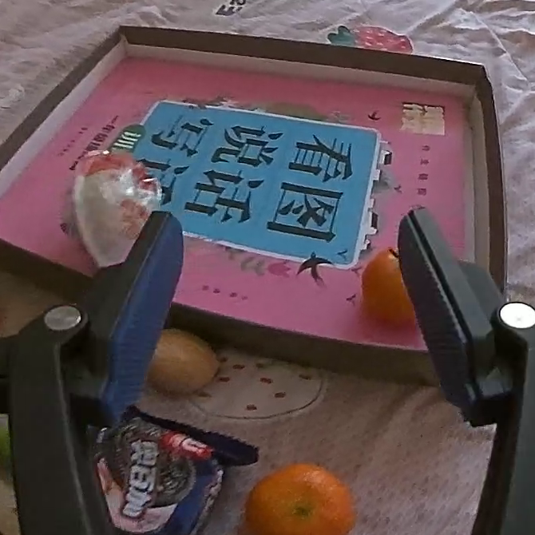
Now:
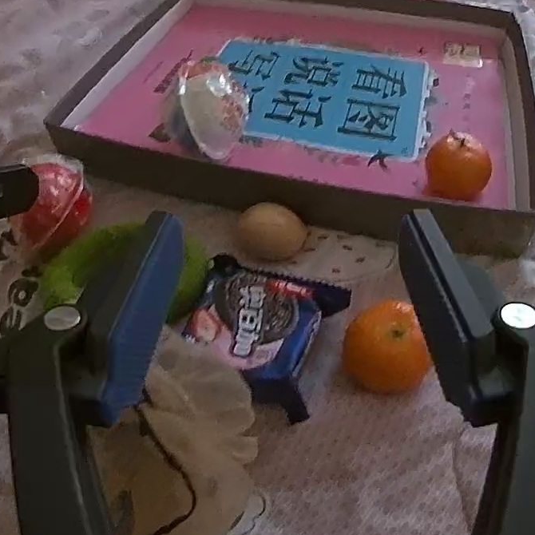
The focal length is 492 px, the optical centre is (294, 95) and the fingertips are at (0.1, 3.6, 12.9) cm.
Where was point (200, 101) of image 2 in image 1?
[96, 209]
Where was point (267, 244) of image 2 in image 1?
[169, 378]
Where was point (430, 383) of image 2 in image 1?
out of view
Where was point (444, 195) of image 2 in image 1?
[381, 320]
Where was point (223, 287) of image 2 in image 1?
[114, 439]
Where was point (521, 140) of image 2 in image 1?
[483, 234]
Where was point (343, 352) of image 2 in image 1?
[246, 517]
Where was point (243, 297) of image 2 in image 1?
[135, 452]
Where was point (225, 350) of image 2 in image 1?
[115, 508]
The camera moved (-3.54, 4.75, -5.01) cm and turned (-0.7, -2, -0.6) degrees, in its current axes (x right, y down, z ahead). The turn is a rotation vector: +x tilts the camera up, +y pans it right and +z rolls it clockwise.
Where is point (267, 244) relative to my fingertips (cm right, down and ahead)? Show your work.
Same point in image 1: (169, 378)
Lens distortion: too large to triangulate
Depth: about 23.6 cm
Right of the camera: about -1.4 cm
Down from the camera: about 7.4 cm
Offset = (right, down, depth) - fingertips = (-1.4, 7.4, 23.6) - (0.1, 3.6, 12.9) = (-1.5, 3.8, 10.7) cm
Between the fingers? no
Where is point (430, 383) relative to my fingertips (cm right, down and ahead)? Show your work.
Same point in image 1: out of view, so can't triangulate
Depth: about 17.9 cm
Right of the camera: about 5.9 cm
Down from the camera: about 12.4 cm
Offset = (right, down, depth) - fingertips = (5.9, 12.4, 17.9) - (0.1, 3.6, 12.9) = (5.8, 8.8, 5.0) cm
Between the fingers? no
